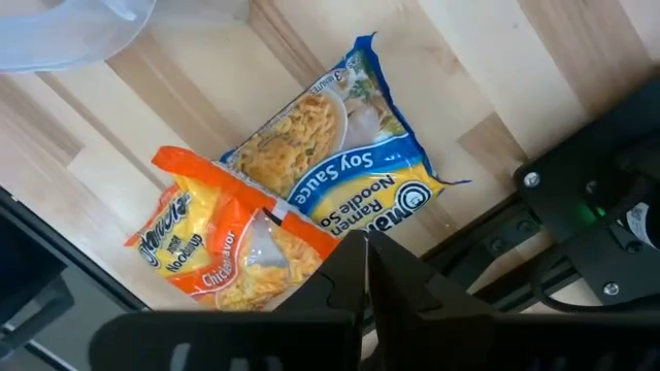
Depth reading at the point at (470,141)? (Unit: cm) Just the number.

22.4

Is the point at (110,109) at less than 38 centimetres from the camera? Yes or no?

Yes

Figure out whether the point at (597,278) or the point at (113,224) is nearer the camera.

point at (597,278)

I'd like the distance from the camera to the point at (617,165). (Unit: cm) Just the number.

19.7

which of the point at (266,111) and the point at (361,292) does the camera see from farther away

point at (266,111)

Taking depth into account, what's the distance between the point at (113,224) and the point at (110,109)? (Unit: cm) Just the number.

9.7

